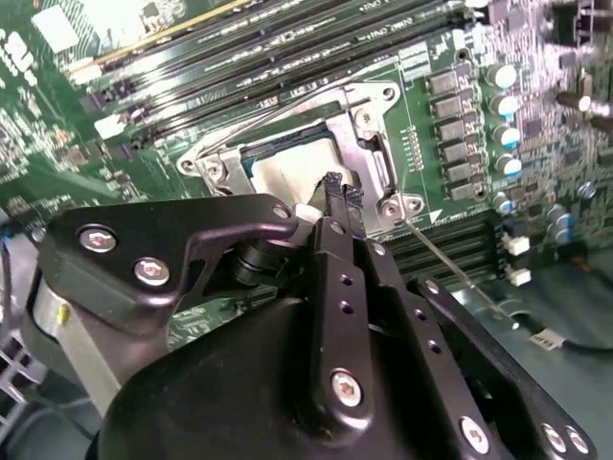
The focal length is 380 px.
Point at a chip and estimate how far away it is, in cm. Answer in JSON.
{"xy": [456, 172], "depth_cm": 17.1}
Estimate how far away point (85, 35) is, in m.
0.146
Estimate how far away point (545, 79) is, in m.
0.157
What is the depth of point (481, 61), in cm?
15.3
